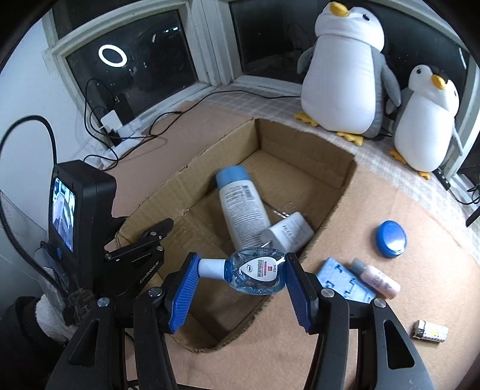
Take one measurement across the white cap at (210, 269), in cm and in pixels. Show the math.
True size: about 1.2 cm
Edge pixels: (210, 278), (212, 258)
Size in the image = sqrt((212 - 210)^2 + (278 - 258)^2) = 20 px
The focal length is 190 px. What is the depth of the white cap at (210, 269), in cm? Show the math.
Distance from the camera = focal length * true size / size in the image = 190 * 1.2 / 20 = 11.4 cm
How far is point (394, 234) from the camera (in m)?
0.176
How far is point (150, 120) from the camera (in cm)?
45.1
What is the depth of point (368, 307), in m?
0.063
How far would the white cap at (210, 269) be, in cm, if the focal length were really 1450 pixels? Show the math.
Distance from the camera = focal length * true size / size in the image = 1450 * 1.2 / 20 = 87.0 cm
